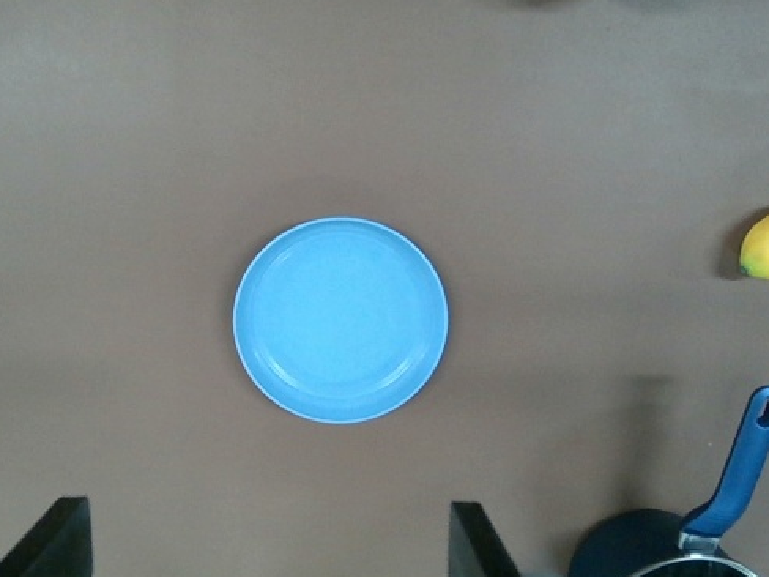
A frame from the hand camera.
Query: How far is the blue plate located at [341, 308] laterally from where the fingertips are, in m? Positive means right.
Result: 0.039
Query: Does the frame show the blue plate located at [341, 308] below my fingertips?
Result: no
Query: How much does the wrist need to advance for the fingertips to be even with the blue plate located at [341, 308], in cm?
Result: 41.8
